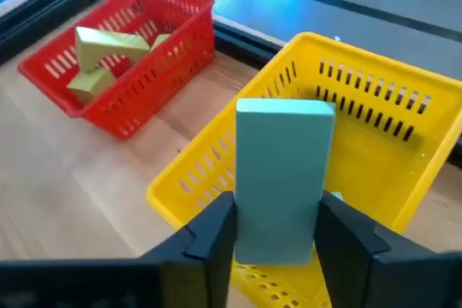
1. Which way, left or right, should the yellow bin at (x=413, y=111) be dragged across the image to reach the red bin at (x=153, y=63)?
left
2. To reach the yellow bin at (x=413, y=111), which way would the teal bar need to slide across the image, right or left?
right
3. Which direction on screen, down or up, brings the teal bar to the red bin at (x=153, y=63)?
up
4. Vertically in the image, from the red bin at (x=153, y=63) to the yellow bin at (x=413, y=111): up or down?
down
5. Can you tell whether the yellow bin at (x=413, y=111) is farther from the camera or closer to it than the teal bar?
farther
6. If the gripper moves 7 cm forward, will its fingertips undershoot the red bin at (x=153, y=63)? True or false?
true
